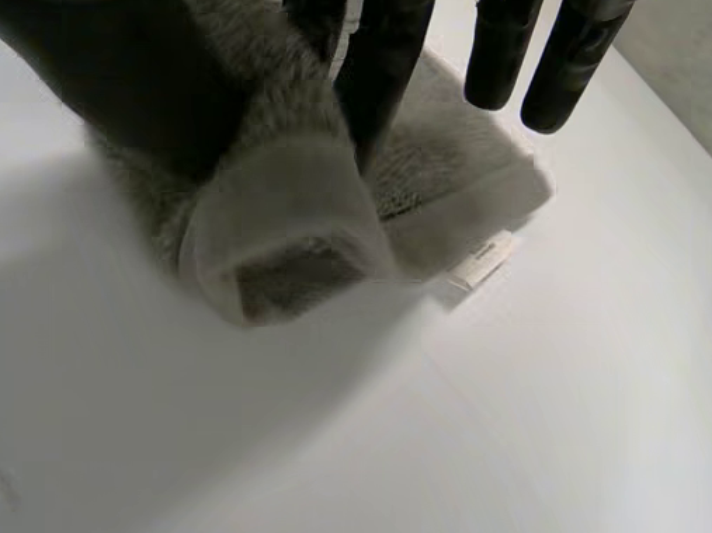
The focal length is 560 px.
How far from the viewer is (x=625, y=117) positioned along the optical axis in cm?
48.0

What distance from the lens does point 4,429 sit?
169 millimetres

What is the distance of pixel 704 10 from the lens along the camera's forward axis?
1.756 feet

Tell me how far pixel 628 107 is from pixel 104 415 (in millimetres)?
492

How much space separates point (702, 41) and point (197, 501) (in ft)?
1.993

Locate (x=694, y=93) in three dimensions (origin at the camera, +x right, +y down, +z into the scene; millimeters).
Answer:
(337, -174, 563)

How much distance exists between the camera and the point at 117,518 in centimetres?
17.3

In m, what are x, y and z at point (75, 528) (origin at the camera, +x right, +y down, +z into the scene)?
(-0.087, 0.081, 0.167)

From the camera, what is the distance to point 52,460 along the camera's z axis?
172 millimetres

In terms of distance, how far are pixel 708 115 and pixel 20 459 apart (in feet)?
2.100

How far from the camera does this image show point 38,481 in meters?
0.167

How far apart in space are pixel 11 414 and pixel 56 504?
3.2cm

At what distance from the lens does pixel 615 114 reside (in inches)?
18.37

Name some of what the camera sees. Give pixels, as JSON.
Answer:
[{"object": "small label", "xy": [486, 255]}]

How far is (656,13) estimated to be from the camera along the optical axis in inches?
21.93
